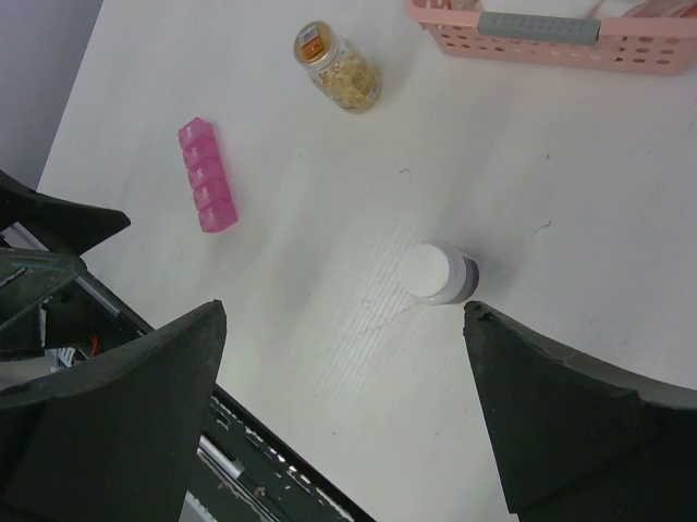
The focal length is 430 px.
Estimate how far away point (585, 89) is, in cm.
34.2
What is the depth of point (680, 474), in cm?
5.8
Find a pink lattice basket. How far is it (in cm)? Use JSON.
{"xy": [649, 46], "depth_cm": 28.2}
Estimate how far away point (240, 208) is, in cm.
49.7
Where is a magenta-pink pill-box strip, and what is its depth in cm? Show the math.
Location: (214, 203)
Opposite edges: (188, 179), (223, 170)
Size in pixels = √((223 - 188)² + (179 - 170)²) = 36 px
Real size ≈ 4.4 cm
Depth = focal length × real size / size in pixels = 430 × 4.4 / 36 = 52.6 cm
